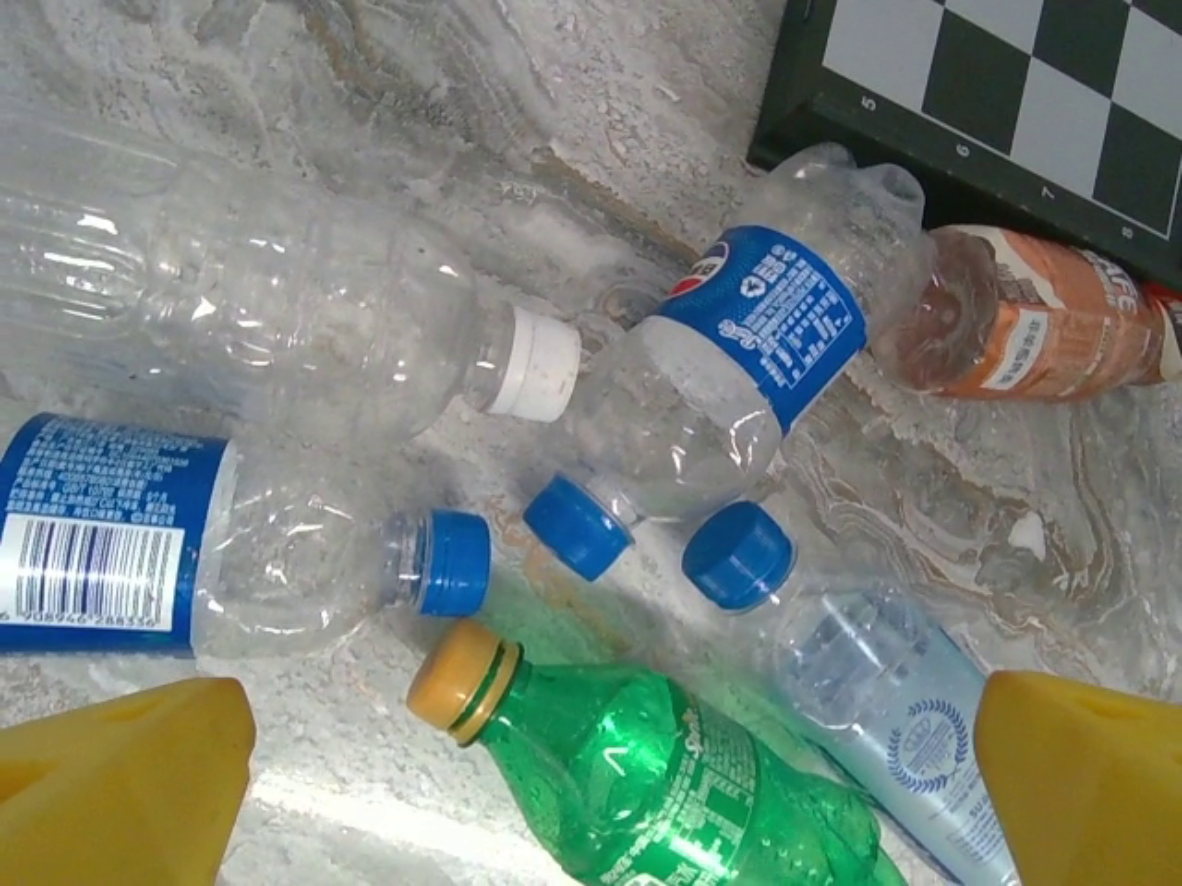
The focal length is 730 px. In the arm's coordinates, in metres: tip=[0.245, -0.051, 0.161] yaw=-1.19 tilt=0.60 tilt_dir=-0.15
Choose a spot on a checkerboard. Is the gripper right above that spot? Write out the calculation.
Checkerboard: at (1031, 111)
Spot straight below the gripper: (478, 594)
Error right in the picture ≈ 0.195 m
Error up in the picture ≈ 0.163 m
Picture right, in the arm's axes = (cos(yaw), sin(yaw)) = (cos(-1.19), sin(-1.19)) = (0.372, -0.928)
Picture up, in the arm's axes = (-sin(yaw), cos(yaw)) = (0.928, 0.372)
Move = error right × picture right + error up × picture up = 0.195 × (0.372, -0.928) + 0.163 × (0.928, 0.372) = (0.224, -0.120) m
Target = tip + move = (0.245, -0.051) + (0.224, -0.120) = (0.469, -0.171) m
Distance to move = √(0.224² + (-0.120)²) = 0.254 m
Lined up (within 0.02 m)? 0.254 ≥ 0.02, so no
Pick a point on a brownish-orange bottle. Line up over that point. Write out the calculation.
Brownish-orange bottle: at (1024, 318)
Spot straight below the gripper: (478, 594)
Error right in the picture ≈ 0.164 m
Error up in the picture ≈ 0.082 m
Picture right, in the arm's axes = (cos(yaw), sin(yaw)) = (cos(-1.19), sin(-1.19)) = (0.372, -0.928)
Picture up, in the arm's axes = (-sin(yaw), cos(yaw)) = (0.928, 0.372)
Move = error right × picture right + error up × picture up = 0.164 × (0.372, -0.928) + 0.082 × (0.928, 0.372) = (0.137, -0.122) m
Target = tip + move = (0.245, -0.051) + (0.137, -0.122) = (0.382, -0.173) m
Distance to move = √(0.137² + (-0.122)²) = 0.183 m
Lined up already (within 0.02 m)? 0.183 ≥ 0.02, so no
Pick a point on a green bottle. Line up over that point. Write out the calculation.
Green bottle: at (641, 789)
Spot straight below the gripper: (478, 594)
Error right in the picture ≈ 0.040 m
Error up in the picture ≈ -0.051 m
Picture right, in the arm's axes = (cos(yaw), sin(yaw)) = (cos(-1.19), sin(-1.19)) = (0.372, -0.928)
Picture up, in the arm's axes = (-sin(yaw), cos(yaw)) = (0.928, 0.372)
Move = error right × picture right + error up × picture up = 0.040 × (0.372, -0.928) + (-0.051) × (0.928, 0.372) = (-0.032, -0.056) m
Target = tip + move = (0.245, -0.051) + (-0.032, -0.056) = (0.213, -0.107) m
Distance to move = √((-0.032)² + (-0.056)²) = 0.064 m
Lined up already (within 0.02 m)? 0.064 ≥ 0.02, so no
